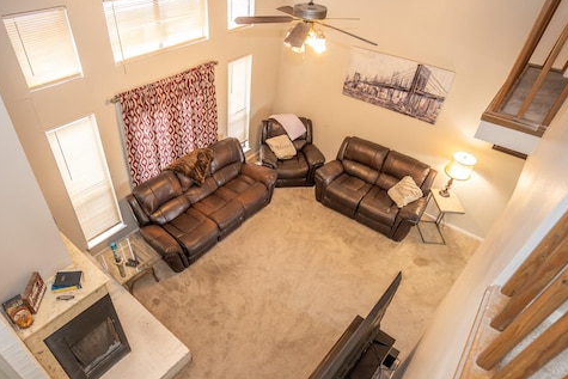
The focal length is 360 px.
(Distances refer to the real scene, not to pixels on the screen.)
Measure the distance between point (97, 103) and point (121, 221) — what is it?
1.80 m

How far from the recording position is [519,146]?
136 inches

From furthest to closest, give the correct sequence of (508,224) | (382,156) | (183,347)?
(382,156)
(183,347)
(508,224)

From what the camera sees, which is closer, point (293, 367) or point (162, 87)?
point (293, 367)

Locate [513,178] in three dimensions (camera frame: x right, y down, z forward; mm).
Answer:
(3125, -135, 5329)

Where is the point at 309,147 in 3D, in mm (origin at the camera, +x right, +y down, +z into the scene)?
(433, -769, 6785)

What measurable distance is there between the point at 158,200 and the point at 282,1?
3.94 m

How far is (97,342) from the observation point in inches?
128

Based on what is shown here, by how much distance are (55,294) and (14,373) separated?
0.92 meters

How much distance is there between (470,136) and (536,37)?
2395 mm

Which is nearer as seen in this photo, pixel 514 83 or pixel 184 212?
pixel 514 83

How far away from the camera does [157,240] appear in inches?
181

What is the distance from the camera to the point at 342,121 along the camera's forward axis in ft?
21.6

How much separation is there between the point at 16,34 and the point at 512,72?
470 centimetres

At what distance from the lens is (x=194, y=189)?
5474 millimetres

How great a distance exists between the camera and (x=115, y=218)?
5034 mm

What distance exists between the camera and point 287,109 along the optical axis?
7185 mm

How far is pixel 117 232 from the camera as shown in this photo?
16.6 ft

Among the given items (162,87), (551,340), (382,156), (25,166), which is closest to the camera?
(551,340)

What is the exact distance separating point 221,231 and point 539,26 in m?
4.06

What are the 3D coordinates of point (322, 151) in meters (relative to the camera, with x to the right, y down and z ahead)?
(0.71, -0.73, 7.12)

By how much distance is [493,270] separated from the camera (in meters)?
1.89
